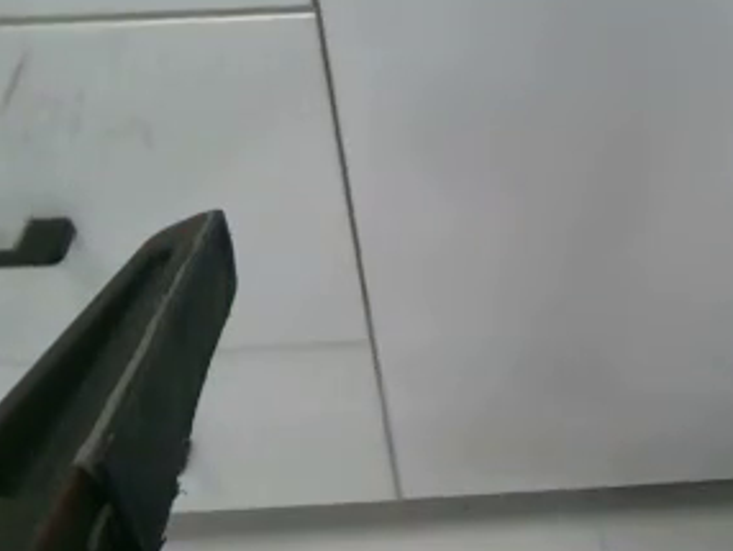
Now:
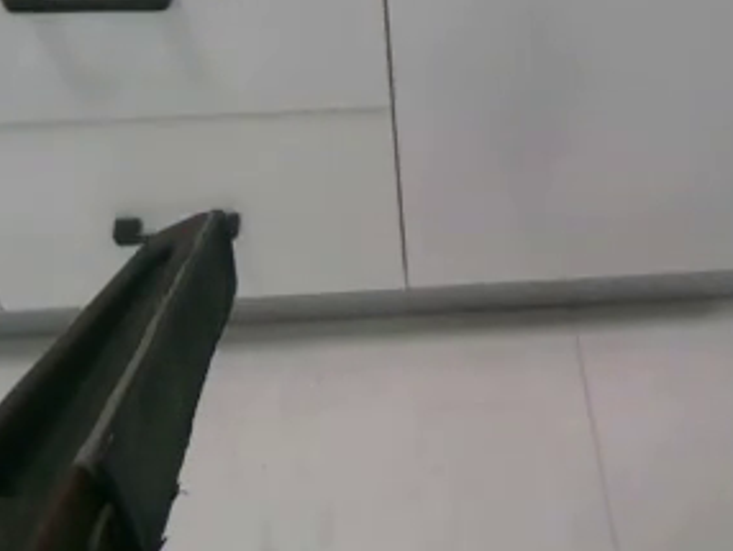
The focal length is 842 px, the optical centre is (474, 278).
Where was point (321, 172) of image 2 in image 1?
[287, 401]
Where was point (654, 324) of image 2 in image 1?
[697, 509]
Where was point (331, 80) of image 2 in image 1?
[292, 315]
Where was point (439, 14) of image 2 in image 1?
[429, 246]
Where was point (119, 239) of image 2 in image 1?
hidden
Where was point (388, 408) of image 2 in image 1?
out of view
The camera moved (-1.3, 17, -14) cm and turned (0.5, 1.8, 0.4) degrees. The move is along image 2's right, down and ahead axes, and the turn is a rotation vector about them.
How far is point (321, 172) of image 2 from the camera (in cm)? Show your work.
Same point in image 1: (287, 401)
Lens distortion: small
Without the rotation = (287, 401) rotated by (-0.5, -1.8, -0.4) degrees = (260, 411)
Disparity in y = 411 - 172 = 239 px
Pixels from centre = 411 - 278 = 133 px
Depth = (focal length · move down - pixels from centre · move ahead) / disparity = (842 · 17 - 133 · (-14)) / 239 = (14314 - (-1862)) / 239 = 16176 / 239 = 67.7 cm
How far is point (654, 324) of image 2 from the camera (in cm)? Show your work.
Same point in image 1: (697, 509)
Lens distortion: small
Without the rotation = (697, 509) rotated by (-0.5, -1.8, -0.4) degrees = (671, 514)
Disparity in y = 514 - 324 = 190 px
Pixels from centre = 514 - 278 = 236 px
Depth = (focal length · move down - pixels from centre · move ahead) / disparity = (842 · 17 - 236 · (-14)) / 190 = (14314 - (-3304)) / 190 = 17618 / 190 = 92.7 cm
